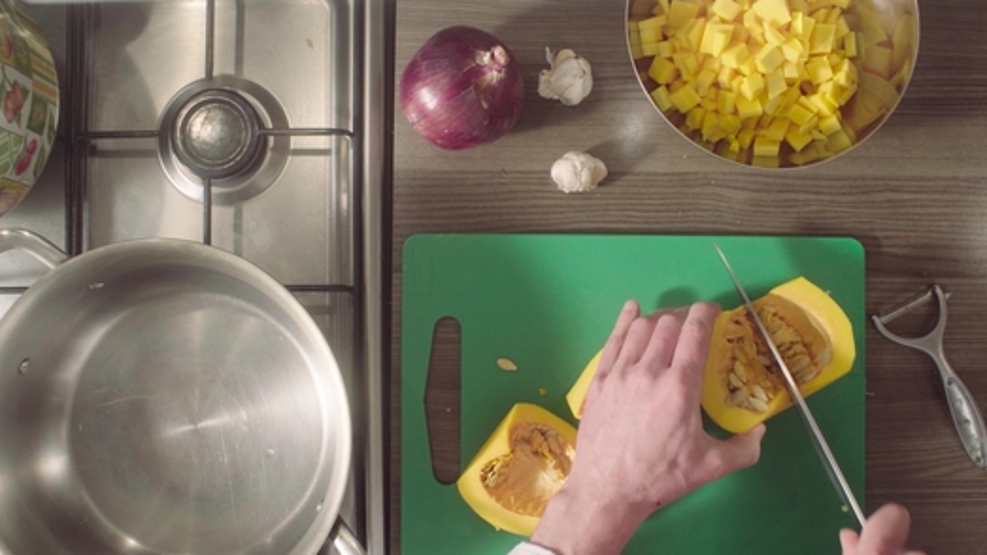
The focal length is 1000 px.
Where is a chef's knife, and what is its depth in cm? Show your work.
Position in the image: (799, 403)
Edges: (718, 246), (863, 525)
Span in the image = sqrt((863 - 718)^2 + (525 - 246)^2) = 314 px
Real span: about 22.7 cm
Distance from the camera = focal length * real span / span in the image = 1000 * 22.7 / 314 = 72.3 cm
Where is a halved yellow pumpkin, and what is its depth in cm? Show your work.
Position in the image: (755, 365)
Edges: (574, 414), (850, 323)
Span in the image = sqrt((850 - 574)^2 + (414 - 323)^2) = 291 px
Real span: about 21.4 cm
Distance from the camera = focal length * real span / span in the image = 1000 * 21.4 / 291 = 73.5 cm
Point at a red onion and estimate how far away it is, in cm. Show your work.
Position in the image: (461, 89)
Edges: (416, 127), (510, 51)
Span in the image = sqrt((510 - 416)^2 + (127 - 51)^2) = 121 px
Real span: about 8.6 cm
Distance from the camera = focal length * real span / span in the image = 1000 * 8.6 / 121 = 71.1 cm
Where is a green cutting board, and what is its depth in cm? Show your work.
Position in the image: (559, 344)
Edges: (404, 333), (861, 438)
Span in the image = sqrt((861 - 404)^2 + (438 - 333)^2) = 469 px
Real span: about 35.8 cm
Distance from the camera = focal length * real span / span in the image = 1000 * 35.8 / 469 = 76.3 cm
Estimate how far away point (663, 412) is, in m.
0.695
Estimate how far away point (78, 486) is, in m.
0.715
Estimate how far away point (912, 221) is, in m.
0.769
